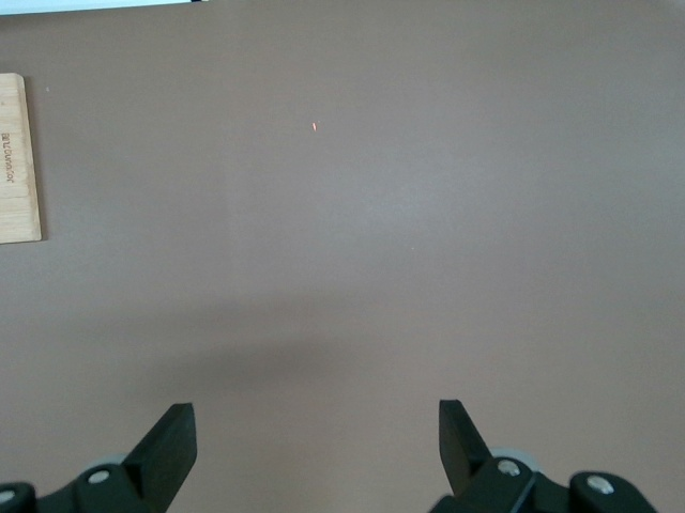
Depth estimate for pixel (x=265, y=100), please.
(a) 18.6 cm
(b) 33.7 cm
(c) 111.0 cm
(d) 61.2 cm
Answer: (d)
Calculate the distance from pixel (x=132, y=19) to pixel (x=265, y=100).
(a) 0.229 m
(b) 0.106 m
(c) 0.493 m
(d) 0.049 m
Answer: (a)
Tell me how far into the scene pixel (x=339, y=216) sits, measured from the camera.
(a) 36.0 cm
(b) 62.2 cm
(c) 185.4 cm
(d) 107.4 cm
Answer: (b)
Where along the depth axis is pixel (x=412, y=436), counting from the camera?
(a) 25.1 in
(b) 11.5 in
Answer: (a)
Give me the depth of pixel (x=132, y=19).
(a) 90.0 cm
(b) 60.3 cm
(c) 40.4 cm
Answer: (b)
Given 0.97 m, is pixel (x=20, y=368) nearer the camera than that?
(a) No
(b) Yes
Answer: (b)
